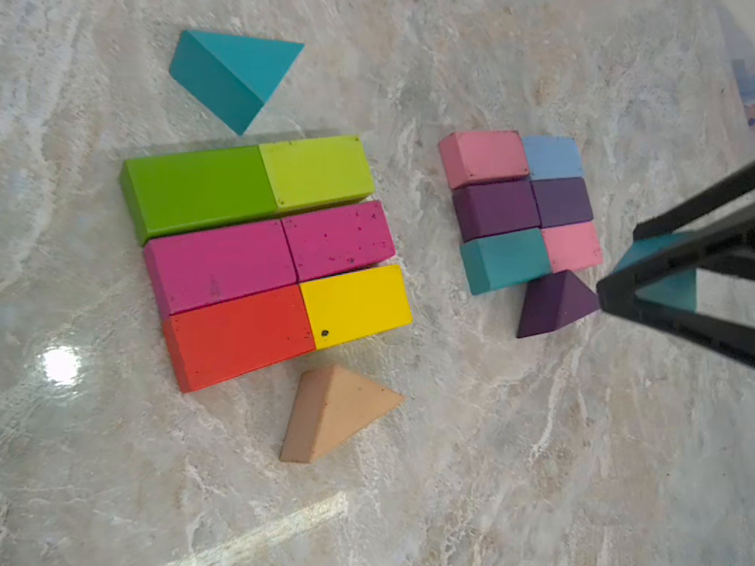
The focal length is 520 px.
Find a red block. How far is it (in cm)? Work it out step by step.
Location: (230, 338)
Opposite edges: (171, 356), (308, 319)
Apparent size = √((308 − 171)² + (356 − 319)²) = 142 px
Physical size ≈ 6.2 cm
Distance from the camera = focal length × physical size ÷ apparent size = 520 × 6.2 ÷ 142 = 22.7 cm
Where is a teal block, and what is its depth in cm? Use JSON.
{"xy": [230, 71], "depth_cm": 22.0}
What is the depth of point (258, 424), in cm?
23.1
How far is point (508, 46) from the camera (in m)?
0.374
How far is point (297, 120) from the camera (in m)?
0.268
